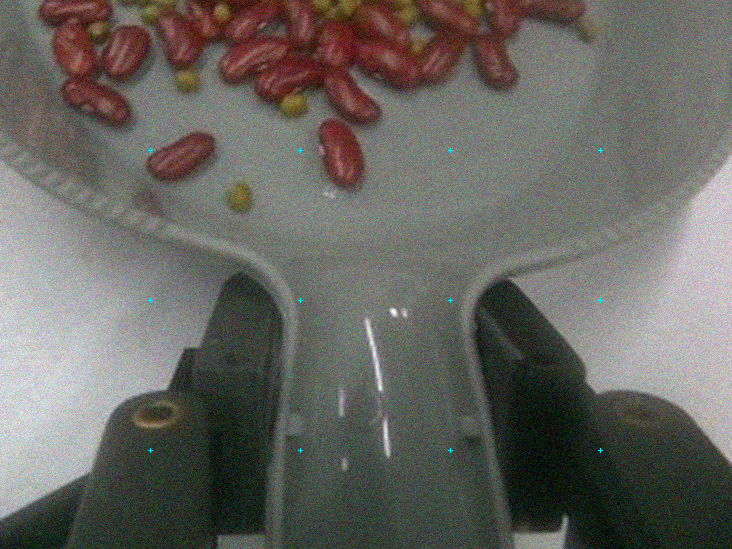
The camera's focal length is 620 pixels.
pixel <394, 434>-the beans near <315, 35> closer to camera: pixel <394, 434>
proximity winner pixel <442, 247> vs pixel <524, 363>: pixel <524, 363>
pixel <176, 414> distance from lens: 7.0 cm
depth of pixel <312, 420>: 8.4 cm
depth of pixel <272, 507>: 7.8 cm
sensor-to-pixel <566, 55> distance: 17.5 cm
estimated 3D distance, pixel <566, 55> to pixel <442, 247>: 8.5 cm
